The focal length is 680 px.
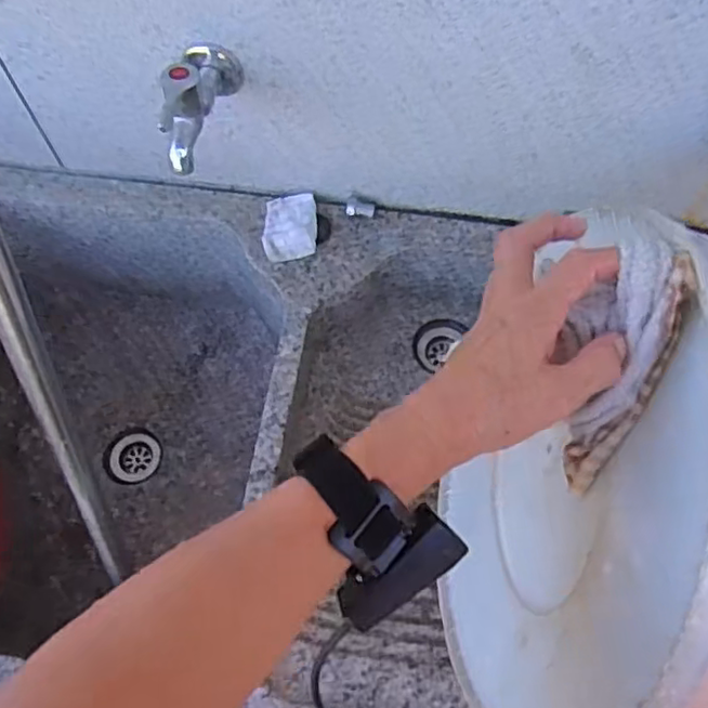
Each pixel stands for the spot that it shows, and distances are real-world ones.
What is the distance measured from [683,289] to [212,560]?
268mm

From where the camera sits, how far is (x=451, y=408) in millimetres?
330

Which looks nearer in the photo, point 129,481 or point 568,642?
point 568,642

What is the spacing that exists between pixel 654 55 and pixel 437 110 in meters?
0.175

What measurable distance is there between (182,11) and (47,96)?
0.194m

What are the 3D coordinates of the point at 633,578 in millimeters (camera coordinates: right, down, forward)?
(138, 111, 335)

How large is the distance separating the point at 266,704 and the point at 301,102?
504mm

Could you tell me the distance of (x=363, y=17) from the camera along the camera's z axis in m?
0.520

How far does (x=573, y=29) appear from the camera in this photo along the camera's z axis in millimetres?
502

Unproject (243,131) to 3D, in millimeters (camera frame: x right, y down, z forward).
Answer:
(-107, -214, 654)

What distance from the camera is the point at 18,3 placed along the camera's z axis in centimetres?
56.0

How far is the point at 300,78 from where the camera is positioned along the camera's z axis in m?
0.585

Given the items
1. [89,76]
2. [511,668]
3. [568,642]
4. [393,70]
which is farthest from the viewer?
[89,76]

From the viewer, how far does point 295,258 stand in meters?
0.691

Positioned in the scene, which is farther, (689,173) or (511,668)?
(689,173)

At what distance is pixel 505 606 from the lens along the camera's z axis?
424 mm

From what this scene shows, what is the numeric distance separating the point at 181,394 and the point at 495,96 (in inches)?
20.03

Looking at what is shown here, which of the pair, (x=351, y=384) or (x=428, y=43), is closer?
(x=428, y=43)

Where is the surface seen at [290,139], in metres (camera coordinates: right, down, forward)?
(-0.061, -0.207, 0.654)

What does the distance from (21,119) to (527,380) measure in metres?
0.605

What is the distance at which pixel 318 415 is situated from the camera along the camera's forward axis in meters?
0.707

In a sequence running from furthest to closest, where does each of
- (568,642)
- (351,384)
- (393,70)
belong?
1. (351,384)
2. (393,70)
3. (568,642)

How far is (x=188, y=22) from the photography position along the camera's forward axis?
21.67 inches
